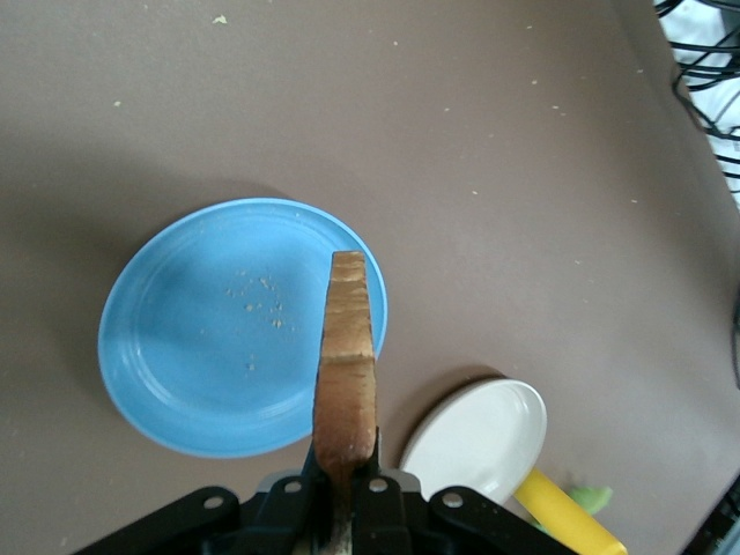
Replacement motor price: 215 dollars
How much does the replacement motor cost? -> 215 dollars
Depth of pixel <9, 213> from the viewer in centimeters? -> 24.2 cm.
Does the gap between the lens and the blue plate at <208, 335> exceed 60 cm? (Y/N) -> N.
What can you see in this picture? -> A black gripper is holding a long brown wooden-looking piece over a brownish surface with a blue plate with crumbs, a white round dish, a yellow object and some black cables.
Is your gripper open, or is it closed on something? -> closed on something
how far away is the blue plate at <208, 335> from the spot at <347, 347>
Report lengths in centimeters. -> 19.4 cm.
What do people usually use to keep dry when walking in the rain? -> an umbrella
